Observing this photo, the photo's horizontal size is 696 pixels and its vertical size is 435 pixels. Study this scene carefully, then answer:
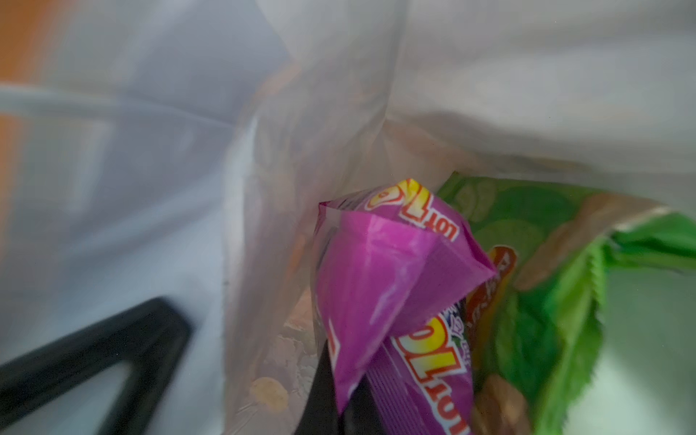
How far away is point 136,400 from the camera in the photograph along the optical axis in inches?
2.60

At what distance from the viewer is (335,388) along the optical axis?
6.2 centimetres

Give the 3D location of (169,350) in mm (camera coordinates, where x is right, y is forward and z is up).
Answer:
(-52, 74, -39)

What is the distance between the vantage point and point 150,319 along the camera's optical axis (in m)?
0.070

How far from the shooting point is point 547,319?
0.299ft

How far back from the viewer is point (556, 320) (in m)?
0.089

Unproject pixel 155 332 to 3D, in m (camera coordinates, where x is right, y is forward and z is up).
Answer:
(-0.054, 0.071, -0.033)

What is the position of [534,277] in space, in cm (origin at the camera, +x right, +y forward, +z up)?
(8.0, 10.1, -2.5)

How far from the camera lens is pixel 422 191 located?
3.03 inches

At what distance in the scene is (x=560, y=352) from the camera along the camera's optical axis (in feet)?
0.280

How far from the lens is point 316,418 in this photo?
2.32 inches

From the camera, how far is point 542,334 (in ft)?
0.298
